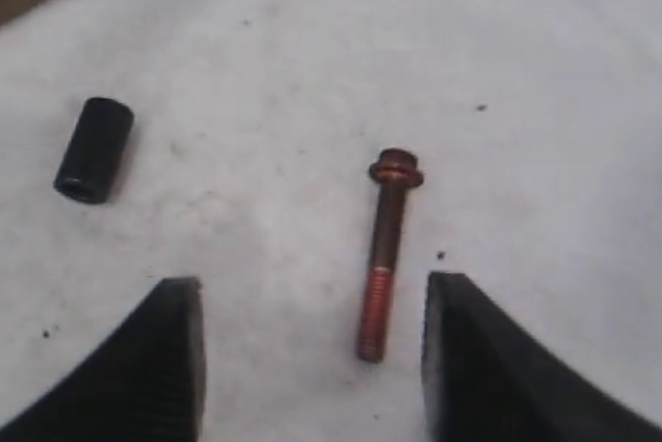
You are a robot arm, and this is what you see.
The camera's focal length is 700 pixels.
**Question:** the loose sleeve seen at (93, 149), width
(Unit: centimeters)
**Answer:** 1.8 cm

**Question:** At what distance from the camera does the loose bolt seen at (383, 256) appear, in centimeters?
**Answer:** 24.7 cm

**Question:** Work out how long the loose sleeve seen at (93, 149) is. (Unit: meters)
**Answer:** 0.037 m

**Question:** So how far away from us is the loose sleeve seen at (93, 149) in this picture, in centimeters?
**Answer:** 23.6 cm

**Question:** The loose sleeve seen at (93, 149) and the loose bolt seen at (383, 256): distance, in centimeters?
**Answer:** 10.6 cm

